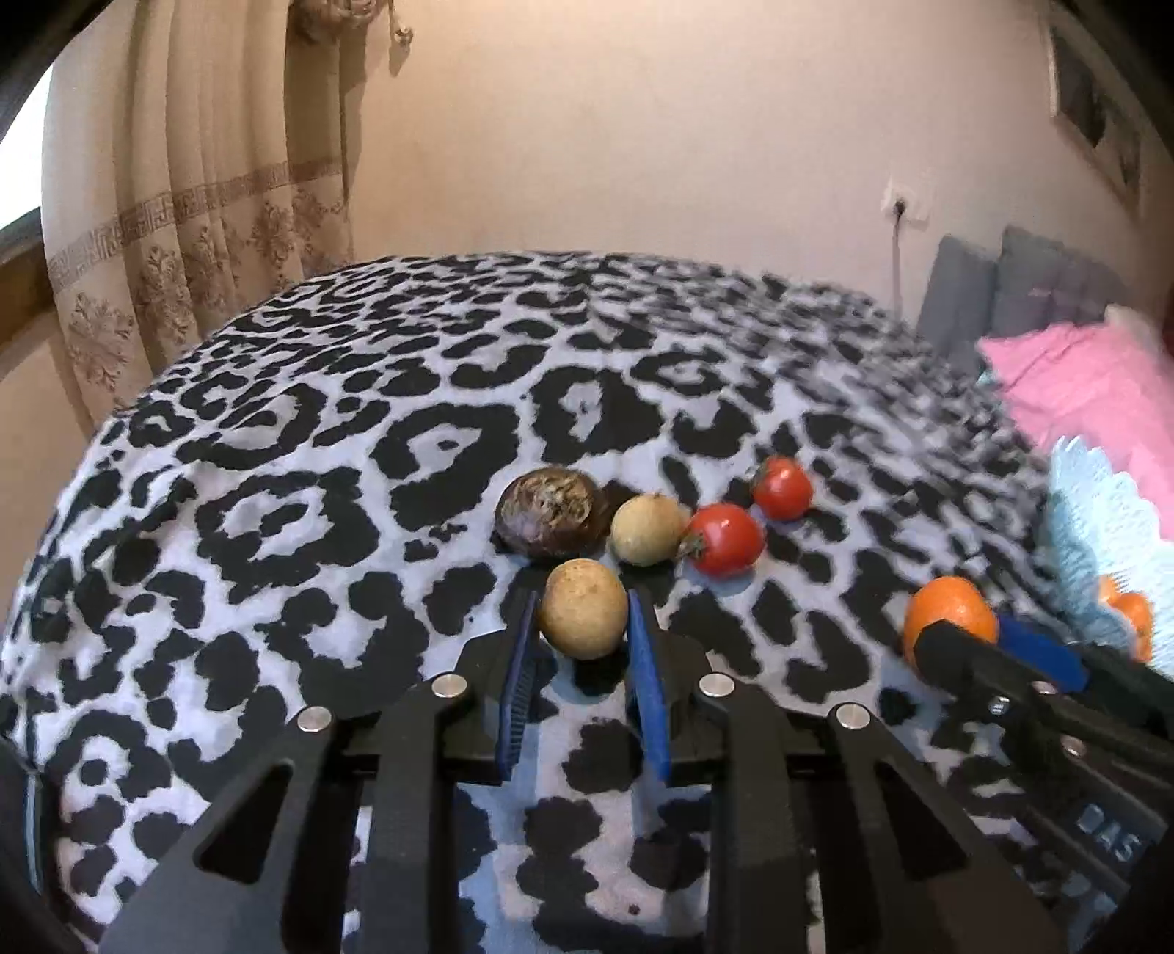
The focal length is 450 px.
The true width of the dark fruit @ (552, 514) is 40 mm.
